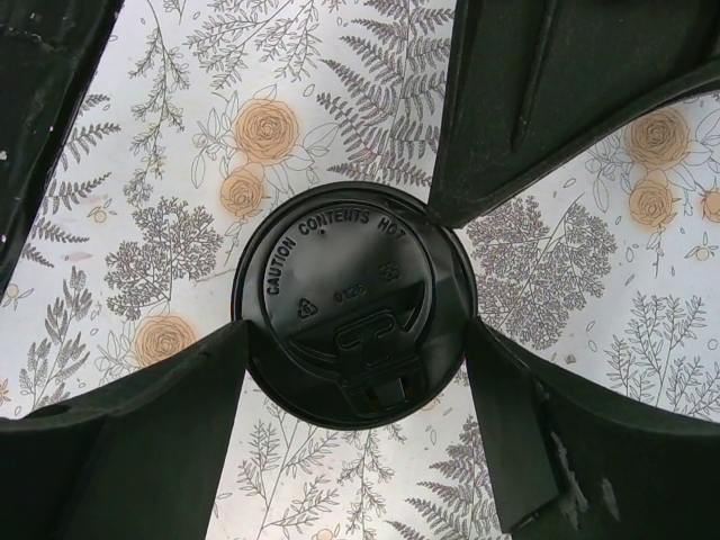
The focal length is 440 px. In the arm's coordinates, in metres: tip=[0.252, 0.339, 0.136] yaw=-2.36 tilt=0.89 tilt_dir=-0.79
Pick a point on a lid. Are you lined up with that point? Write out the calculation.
Lid: at (354, 302)
Where the gripper would land if lowered straight down: (356, 331)
Offset right in the picture ≈ -0.001 m
Offset up in the picture ≈ 0.010 m
Picture right, in the arm's axes = (cos(yaw), sin(yaw)) = (cos(-2.36), sin(-2.36)) = (-0.710, -0.704)
Picture up, in the arm's axes = (-sin(yaw), cos(yaw)) = (0.704, -0.710)
Move = offset right · picture right + offset up · picture up = -0.001 · (-0.710, -0.704) + 0.010 · (0.704, -0.710) = (0.008, -0.006) m
Goal = tip + move = (0.252, 0.339) + (0.008, -0.006) = (0.260, 0.333) m
Distance to move = √(0.008² + (-0.006)²) = 0.010 m
Lined up (within 0.02 m)? 0.010 < 0.02, so yes
